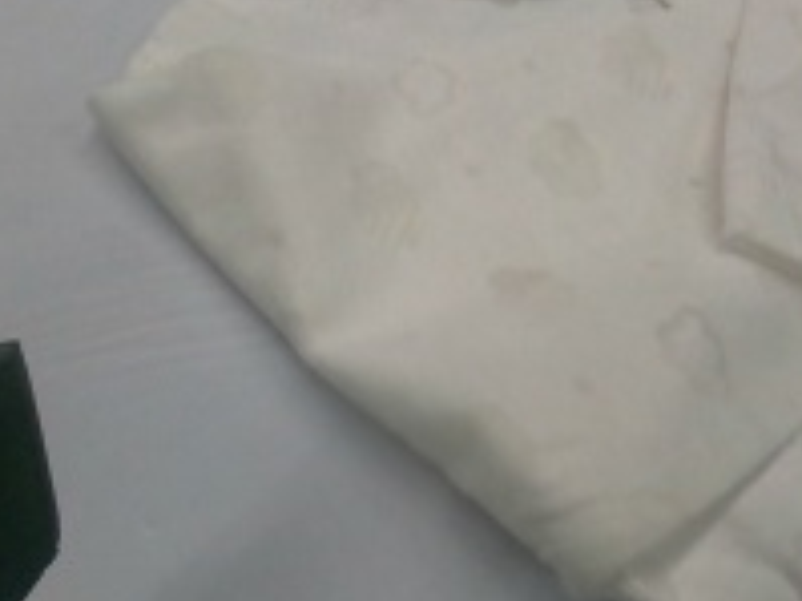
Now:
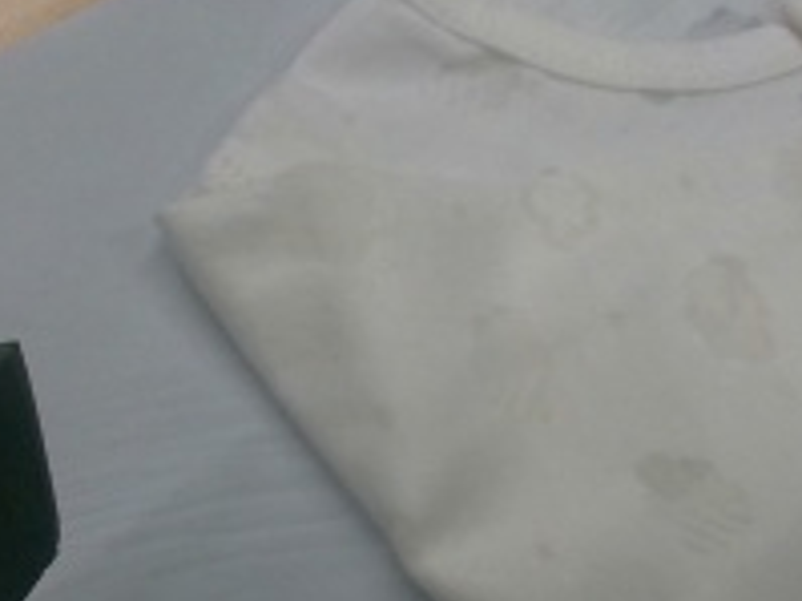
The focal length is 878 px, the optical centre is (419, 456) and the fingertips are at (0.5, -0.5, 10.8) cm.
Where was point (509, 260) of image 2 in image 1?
[382, 127]
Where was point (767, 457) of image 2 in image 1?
[594, 265]
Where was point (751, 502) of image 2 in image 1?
[578, 292]
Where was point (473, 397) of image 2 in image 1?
[352, 226]
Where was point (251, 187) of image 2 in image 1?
[165, 70]
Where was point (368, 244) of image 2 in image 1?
[260, 107]
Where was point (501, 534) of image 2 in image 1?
[377, 326]
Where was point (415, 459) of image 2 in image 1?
[305, 270]
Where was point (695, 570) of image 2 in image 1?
[532, 340]
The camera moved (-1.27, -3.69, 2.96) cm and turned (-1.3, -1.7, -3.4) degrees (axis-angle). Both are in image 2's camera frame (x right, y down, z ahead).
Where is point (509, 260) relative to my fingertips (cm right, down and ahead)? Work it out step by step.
Match in image 1: (382, 127)
Lens distortion: small
Without the rotation = (382, 127) rotated by (1.3, 1.7, 3.4) degrees = (428, 103)
Shift in y = 103 − 260 = -157 px
Pixels from centre = 103 − 456 = -353 px
Depth = (focal length × move down − pixels from centre × move ahead) ÷ shift = (878 × (-3.69) − (-353) × 2.96) ÷ (-157) = (-3239.82 − (-1044.88)) ÷ (-157) = -2194.94 ÷ (-157) = 14.0 cm
Right of the camera = (x − centre x) × depth ÷ focal length = (509 − 419) × 14.0 ÷ 878 = 1.4 cm
Down from the camera = (y − centre y) × depth ÷ focal length = (260 − 456) × 14.0 ÷ 878 = -3.1 cm
From the fingertips = (right, down, depth) − fingertips = (1.4, -3.1, 14.0) − (0.5, -0.5, 10.8) = (0.9, -2.6, 3.2) cm
Between the fingers? no
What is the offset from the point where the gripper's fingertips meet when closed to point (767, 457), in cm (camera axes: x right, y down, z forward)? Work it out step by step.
Match in image 1: (594, 265)
Lens distortion: small
Without the rotation = (594, 265) rotated by (1.3, 1.7, 3.4) degrees = (634, 254)
Shift in y = 254 − 457 = -203 px
Pixels from centre = 254 − 456 = -202 px
Depth = (focal length × move down − pixels from centre × move ahead) ÷ shift = (878 × (-3.69) − (-202) × 2.96) ÷ (-203) = (-3239.82 − (-597.92)) ÷ (-203) = -2641.9 ÷ (-203) = 13.0 cm
Right of the camera = (x − centre x) × depth ÷ focal length = (767 − 419) × 13.0 ÷ 878 = 5.2 cm
Down from the camera = (y − centre y) × depth ÷ focal length = (457 − 456) × 13.0 ÷ 878 = 0.0 cm
From the fingertips = (right, down, depth) − fingertips = (5.2, 0.0, 13.0) − (0.5, -0.5, 10.8) = (4.7, 0.5, 2.2) cm
Between the fingers? no
